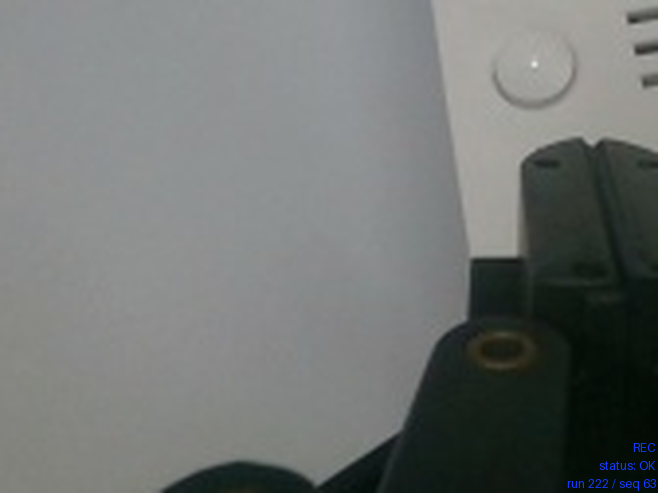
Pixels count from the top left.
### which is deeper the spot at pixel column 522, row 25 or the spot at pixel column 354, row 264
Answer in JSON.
{"answer": "spot at pixel column 354, row 264"}

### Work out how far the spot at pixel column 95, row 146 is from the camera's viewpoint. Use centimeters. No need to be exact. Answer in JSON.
{"answer_cm": 20}

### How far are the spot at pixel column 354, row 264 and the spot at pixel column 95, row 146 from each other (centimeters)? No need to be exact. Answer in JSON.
{"answer_cm": 6}

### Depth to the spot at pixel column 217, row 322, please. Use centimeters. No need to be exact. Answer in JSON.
{"answer_cm": 18}

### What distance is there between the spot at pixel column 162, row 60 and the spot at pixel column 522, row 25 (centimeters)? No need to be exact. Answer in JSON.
{"answer_cm": 9}

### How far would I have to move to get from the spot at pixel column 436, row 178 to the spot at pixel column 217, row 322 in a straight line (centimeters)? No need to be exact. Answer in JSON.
{"answer_cm": 5}

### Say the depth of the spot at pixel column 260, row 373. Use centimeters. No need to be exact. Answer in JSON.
{"answer_cm": 18}

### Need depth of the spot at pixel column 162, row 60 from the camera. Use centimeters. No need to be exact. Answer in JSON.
{"answer_cm": 20}

